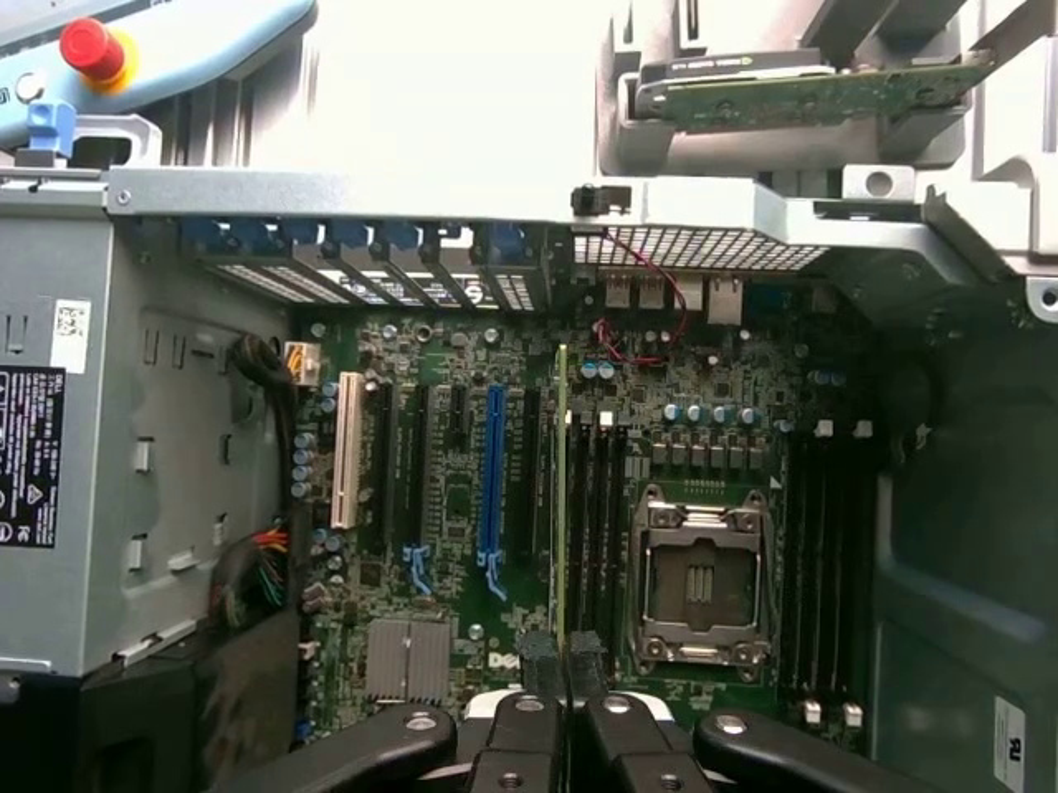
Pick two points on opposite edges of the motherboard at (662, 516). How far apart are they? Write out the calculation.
Actual size ≈ 30.5 cm
Endpoints: (314, 516), (868, 516)
Size in the image = 868 − 314 = 554 px
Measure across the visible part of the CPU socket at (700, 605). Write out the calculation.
Actual size ≈ 8.5 cm
Endpoints: (699, 663), (702, 505)
Size in the image = √((702 − 699)² + (663 − 505)²) = 158 px
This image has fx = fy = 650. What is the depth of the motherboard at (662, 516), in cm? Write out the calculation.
Depth = focal length × actual size ÷ size in the image = 650 × 30.5 ÷ 554 = 35.8 cm
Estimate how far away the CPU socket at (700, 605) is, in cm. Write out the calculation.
Depth = focal length × actual size ÷ size in the image = 650 × 8.5 ÷ 158 = 35.0 cm
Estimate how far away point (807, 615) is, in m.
0.348
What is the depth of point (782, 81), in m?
0.298
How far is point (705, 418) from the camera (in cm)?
35.8
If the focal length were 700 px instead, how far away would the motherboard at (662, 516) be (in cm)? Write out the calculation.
Depth = focal length × actual size ÷ size in the image = 700 × 30.5 ÷ 554 = 38.5 cm
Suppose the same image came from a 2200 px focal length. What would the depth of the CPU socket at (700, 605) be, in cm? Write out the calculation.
Depth = focal length × actual size ÷ size in the image = 2200 × 8.5 ÷ 158 = 118.4 cm
